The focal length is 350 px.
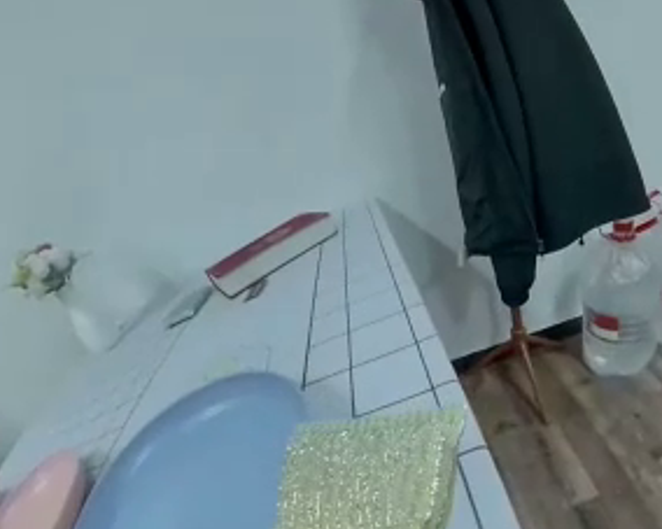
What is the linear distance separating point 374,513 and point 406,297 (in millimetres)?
313

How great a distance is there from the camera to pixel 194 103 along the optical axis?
97.9 cm

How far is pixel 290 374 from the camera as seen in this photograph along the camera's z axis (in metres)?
0.358

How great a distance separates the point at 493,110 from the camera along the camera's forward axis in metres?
0.614

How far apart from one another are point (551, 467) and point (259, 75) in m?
1.327

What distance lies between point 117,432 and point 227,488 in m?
0.296

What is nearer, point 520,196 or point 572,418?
point 520,196

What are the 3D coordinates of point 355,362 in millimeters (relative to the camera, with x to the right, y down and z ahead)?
(22, 91, 324)

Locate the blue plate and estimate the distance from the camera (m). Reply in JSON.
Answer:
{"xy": [187, 490], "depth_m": 0.256}

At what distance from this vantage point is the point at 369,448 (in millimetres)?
113

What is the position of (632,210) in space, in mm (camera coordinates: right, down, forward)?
(604, -154, 584)

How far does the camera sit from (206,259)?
1125mm

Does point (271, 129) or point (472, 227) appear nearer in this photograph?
point (472, 227)

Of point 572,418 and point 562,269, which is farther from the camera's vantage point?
point 562,269

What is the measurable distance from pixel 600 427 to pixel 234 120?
136.4cm

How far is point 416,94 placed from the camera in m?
0.945

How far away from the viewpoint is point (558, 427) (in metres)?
0.826

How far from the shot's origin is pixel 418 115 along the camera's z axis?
3.155ft
